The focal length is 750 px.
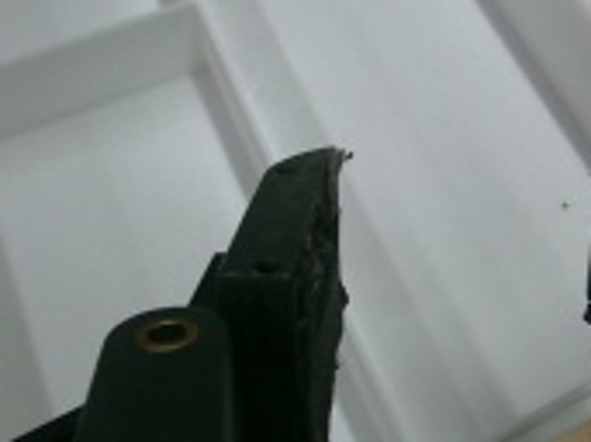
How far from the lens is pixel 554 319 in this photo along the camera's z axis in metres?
0.15

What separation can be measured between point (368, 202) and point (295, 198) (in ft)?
0.26

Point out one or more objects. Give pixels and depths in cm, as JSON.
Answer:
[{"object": "white tray", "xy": [191, 94], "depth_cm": 17.8}]

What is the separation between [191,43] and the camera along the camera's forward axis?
173mm

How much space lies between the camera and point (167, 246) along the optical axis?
0.16 meters

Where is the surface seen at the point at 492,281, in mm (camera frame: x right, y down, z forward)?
(42, 13, 157)

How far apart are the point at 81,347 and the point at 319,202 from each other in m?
0.08

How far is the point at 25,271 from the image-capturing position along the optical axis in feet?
0.54

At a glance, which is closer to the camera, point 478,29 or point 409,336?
point 409,336

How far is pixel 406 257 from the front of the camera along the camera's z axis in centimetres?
16.0

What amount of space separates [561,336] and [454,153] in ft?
0.15

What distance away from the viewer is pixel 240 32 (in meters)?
0.18

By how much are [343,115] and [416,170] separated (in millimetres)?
22

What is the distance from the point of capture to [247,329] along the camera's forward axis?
7.5 centimetres

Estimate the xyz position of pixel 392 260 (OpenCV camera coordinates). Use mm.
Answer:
(21, 8, 160)

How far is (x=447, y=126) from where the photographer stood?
17.2 cm
